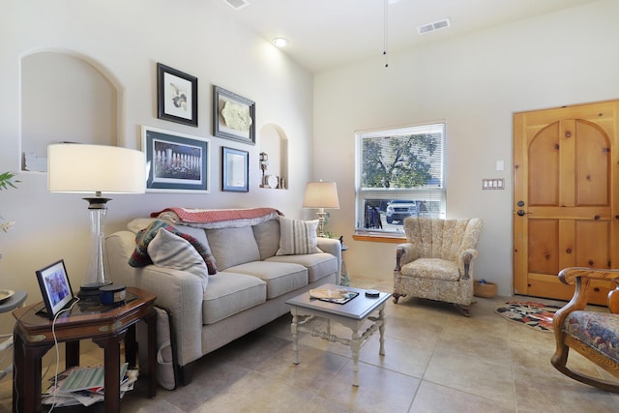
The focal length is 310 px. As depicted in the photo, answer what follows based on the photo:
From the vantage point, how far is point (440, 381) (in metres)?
1.81

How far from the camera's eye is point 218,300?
6.21 ft

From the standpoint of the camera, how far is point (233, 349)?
223 cm

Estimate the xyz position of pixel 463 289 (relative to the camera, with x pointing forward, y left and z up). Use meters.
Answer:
(2.84, -1.42, -0.76)

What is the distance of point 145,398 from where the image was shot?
166cm

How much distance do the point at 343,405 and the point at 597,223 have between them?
3.21 m

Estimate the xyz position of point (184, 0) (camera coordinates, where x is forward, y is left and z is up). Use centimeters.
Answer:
(283, 114, 188)

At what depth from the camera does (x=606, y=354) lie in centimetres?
148

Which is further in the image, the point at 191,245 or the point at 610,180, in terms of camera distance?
the point at 610,180

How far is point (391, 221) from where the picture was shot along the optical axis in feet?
13.9

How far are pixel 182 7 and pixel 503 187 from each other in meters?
3.76

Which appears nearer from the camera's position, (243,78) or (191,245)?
(191,245)

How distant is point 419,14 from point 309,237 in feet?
8.66

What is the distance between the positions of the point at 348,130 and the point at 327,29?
1341mm

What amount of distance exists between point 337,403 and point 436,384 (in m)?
0.61

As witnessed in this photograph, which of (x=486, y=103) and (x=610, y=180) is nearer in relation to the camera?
(x=610, y=180)

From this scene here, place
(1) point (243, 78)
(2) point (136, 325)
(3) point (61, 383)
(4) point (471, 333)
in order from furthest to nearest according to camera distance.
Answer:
(1) point (243, 78)
(4) point (471, 333)
(2) point (136, 325)
(3) point (61, 383)

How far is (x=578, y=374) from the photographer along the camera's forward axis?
176 cm

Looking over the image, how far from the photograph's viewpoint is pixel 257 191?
147 inches

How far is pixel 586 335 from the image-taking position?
1.61m

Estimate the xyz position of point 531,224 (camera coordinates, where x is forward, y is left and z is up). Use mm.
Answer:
(3389, -2433, -201)

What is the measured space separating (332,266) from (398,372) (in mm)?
1355

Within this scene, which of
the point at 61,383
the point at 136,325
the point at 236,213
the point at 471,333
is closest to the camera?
the point at 61,383
